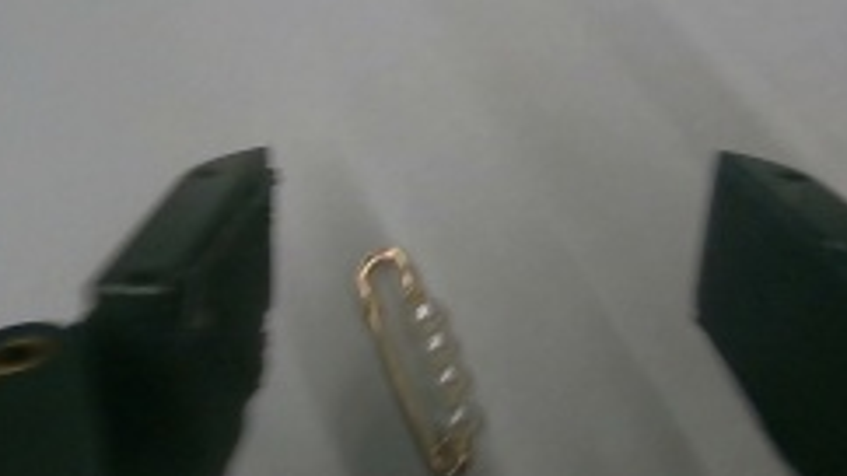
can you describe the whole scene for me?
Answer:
a plain, light grey surface fills the background, with soft shadows running across it. a dark gripper finger comes in from each side, and a beaded gold pin lies between them. the image is a bit blurry.
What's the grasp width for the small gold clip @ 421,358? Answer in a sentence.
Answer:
It's about 13 millimetres across.
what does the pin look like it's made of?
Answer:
gold-colored metal with pearly beads
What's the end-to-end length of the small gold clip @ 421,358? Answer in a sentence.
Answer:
I make the small gold clip @ 421,358 about 39 millimetres.
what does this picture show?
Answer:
a gold safety pin with pearly beads lies on a pale surface between two dark gripper fingers.
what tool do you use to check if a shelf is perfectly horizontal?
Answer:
a spirit level
